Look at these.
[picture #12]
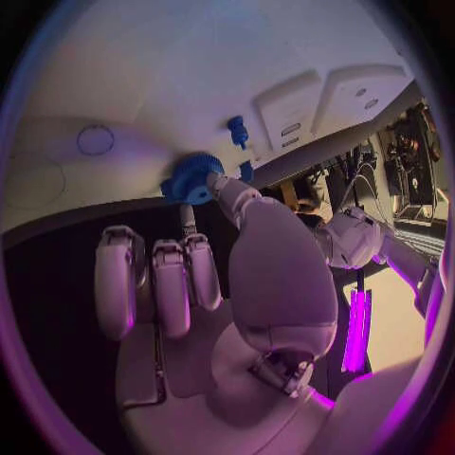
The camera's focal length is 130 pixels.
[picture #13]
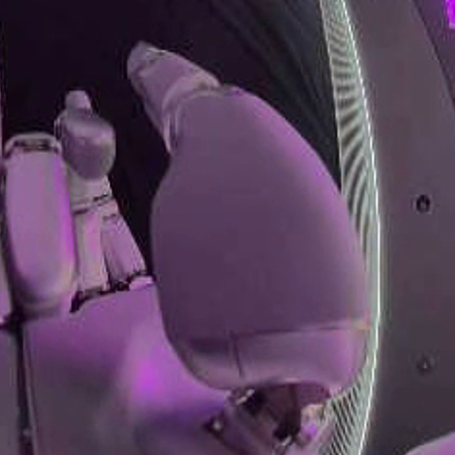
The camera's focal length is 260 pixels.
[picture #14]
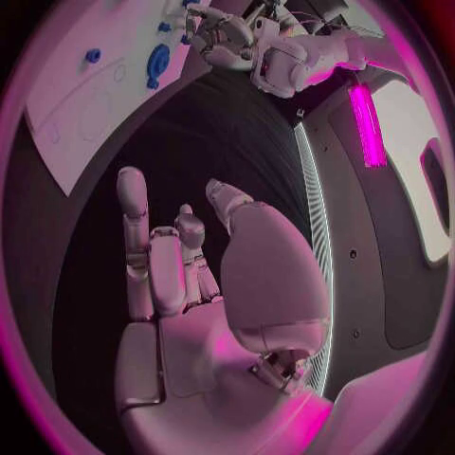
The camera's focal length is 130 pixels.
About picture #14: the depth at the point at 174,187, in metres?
0.629 metres.

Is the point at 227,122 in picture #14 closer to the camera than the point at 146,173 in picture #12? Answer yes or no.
No.

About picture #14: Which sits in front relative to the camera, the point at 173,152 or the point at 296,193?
The point at 173,152.

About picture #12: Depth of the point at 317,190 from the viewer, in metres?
1.452 metres.

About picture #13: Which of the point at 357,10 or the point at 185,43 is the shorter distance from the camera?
The point at 185,43.

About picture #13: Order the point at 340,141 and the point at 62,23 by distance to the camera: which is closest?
The point at 62,23.

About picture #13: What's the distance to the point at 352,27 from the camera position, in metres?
1.916 metres.

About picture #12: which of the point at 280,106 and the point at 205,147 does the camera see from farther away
The point at 205,147.

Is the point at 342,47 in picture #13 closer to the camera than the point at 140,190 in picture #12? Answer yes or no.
No.

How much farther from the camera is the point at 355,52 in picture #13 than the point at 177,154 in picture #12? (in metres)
1.731 metres.

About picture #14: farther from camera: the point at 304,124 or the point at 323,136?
The point at 304,124.

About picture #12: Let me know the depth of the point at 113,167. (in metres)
0.075 metres.

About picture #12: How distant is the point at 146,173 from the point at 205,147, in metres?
0.063 metres.

